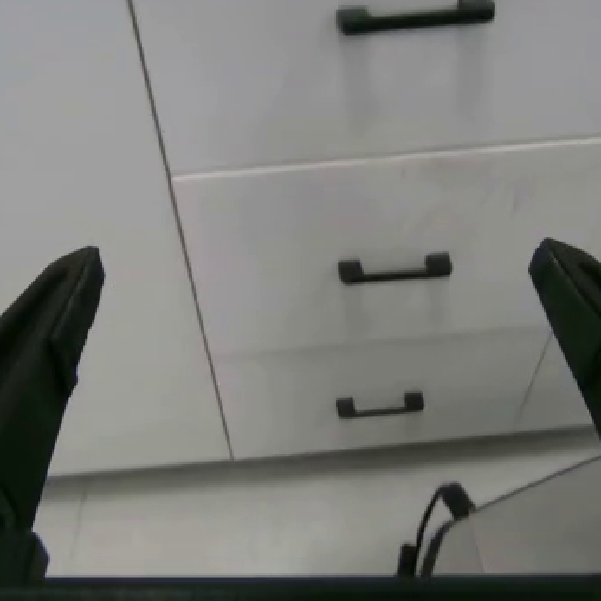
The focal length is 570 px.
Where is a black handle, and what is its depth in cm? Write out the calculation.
Location: (473, 11)
Opposite edges: (336, 22), (493, 8)
Apparent size = sqrt((493 - 336)^2 + (22 - 8)^2) = 158 px
True size: about 10.2 cm
Distance = focal length * true size / apparent size = 570 * 10.2 / 158 = 36.8 cm
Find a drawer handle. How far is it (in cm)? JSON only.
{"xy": [411, 399], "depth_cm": 63.4}
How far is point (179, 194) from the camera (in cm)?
44.7
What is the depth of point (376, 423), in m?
0.665
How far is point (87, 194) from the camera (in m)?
0.441
